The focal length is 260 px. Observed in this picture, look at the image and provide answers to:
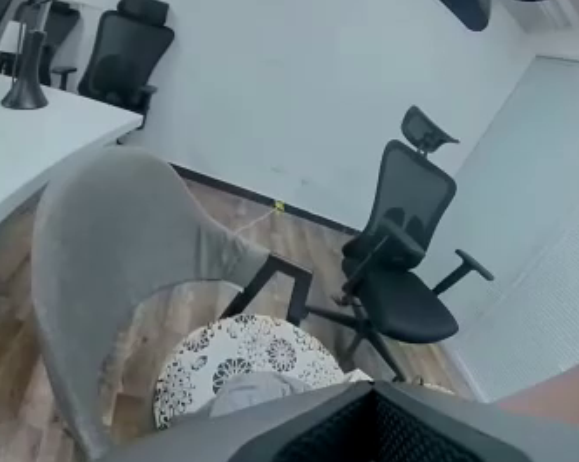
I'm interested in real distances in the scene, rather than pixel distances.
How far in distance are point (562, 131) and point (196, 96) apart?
8.581 ft

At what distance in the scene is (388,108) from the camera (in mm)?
1931

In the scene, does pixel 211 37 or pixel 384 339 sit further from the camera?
pixel 211 37

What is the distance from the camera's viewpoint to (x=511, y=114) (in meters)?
1.575

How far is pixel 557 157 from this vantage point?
112.9 cm

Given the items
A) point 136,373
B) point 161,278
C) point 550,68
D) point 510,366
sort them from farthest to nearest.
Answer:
point 550,68 > point 510,366 > point 136,373 > point 161,278

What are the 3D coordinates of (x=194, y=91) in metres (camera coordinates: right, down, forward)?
(-0.729, -1.009, 1.873)

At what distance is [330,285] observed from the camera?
5.680 ft

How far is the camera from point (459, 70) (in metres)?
1.708

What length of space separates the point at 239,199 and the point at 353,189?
3.224 ft

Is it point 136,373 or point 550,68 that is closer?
point 136,373

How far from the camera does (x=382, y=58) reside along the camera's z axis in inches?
68.46

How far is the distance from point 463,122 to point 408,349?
6.521 feet

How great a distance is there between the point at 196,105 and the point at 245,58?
48.7cm

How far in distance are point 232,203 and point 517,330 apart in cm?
221.7

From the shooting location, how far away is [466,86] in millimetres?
1765

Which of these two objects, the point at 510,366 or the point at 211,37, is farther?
the point at 211,37

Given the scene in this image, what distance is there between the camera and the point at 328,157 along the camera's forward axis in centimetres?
216.4

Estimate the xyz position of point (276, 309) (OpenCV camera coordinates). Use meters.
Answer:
(-0.038, 0.199, 0.666)

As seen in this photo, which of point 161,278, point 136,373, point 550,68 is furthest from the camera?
point 550,68

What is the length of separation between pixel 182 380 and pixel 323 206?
2.075 m

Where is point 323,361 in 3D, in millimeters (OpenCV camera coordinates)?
(70, 312, 583)

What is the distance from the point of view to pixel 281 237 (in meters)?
2.007
